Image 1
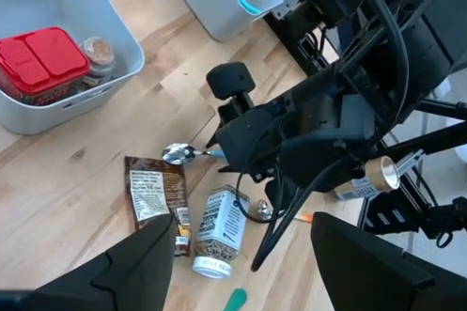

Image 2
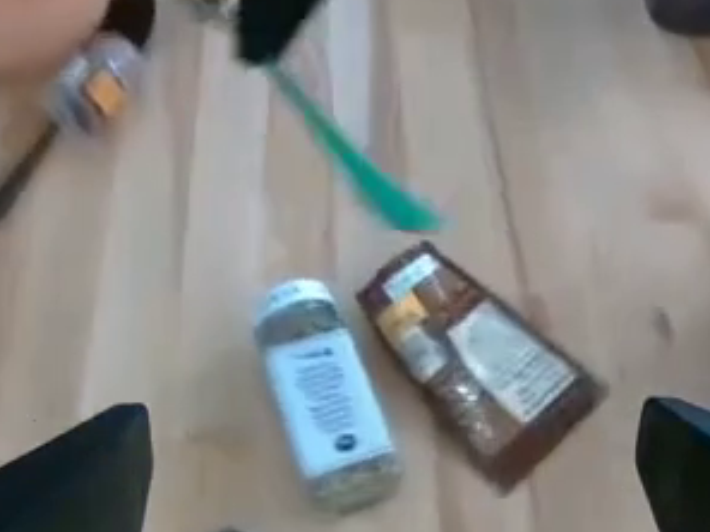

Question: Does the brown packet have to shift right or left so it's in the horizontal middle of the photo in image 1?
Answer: right

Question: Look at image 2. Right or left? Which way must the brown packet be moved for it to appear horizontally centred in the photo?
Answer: left

